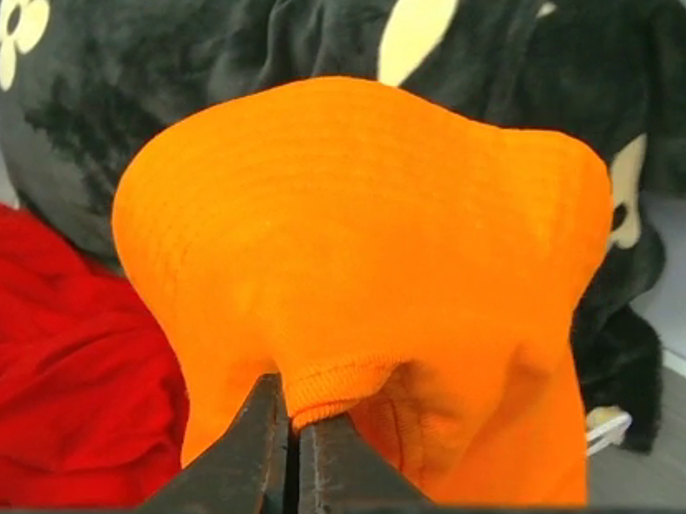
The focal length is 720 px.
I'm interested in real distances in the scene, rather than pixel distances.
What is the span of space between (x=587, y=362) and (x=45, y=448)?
0.429 m

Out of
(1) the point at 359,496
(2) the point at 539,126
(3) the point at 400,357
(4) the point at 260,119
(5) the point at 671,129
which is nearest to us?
(1) the point at 359,496

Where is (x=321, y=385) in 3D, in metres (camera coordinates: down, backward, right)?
(0.022, -0.123, -0.004)

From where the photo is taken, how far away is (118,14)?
54.5 centimetres

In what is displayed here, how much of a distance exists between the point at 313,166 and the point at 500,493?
0.088m

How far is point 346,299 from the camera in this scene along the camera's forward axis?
140 mm

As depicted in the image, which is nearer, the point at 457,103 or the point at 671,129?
the point at 457,103

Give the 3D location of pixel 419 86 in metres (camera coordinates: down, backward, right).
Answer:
(-0.099, -0.431, 0.044)

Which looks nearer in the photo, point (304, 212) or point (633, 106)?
point (304, 212)

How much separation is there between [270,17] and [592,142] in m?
0.232

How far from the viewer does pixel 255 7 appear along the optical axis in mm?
514

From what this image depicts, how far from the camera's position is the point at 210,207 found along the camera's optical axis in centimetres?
15.7

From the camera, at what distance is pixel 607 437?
54.6 cm

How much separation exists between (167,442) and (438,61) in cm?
32.6

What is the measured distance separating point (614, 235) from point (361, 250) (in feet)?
1.227

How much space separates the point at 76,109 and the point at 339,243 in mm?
486

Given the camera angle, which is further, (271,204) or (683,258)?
(683,258)

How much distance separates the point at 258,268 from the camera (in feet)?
0.474

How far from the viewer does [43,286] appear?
0.668 meters

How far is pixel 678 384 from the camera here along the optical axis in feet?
1.918

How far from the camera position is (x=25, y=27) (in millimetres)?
594

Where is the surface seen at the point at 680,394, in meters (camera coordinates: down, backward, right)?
(0.111, -0.579, 0.270)

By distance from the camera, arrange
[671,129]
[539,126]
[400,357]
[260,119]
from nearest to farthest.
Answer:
[400,357]
[260,119]
[539,126]
[671,129]
